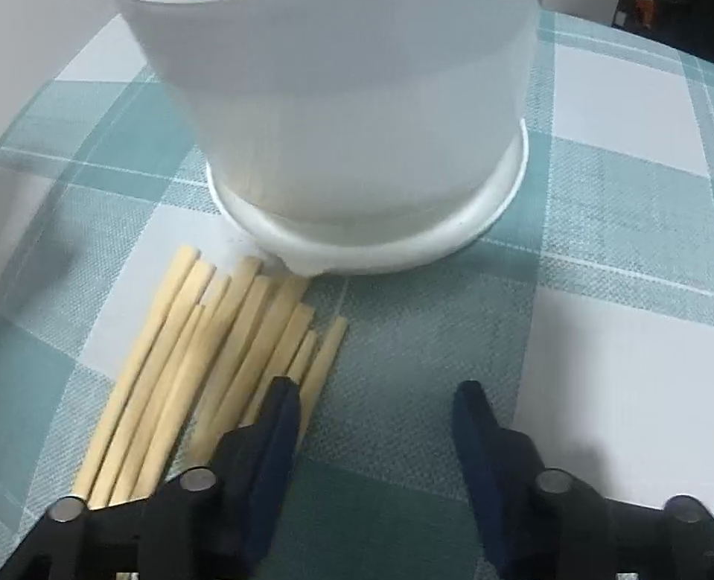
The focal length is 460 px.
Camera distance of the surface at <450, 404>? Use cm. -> 12.2cm
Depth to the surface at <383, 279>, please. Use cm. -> 14.1cm
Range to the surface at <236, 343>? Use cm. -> 13.3cm
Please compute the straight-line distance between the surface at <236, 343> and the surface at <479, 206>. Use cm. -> 8.1cm
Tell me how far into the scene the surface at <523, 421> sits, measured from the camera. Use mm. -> 117mm
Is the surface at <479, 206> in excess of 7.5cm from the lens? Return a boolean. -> true
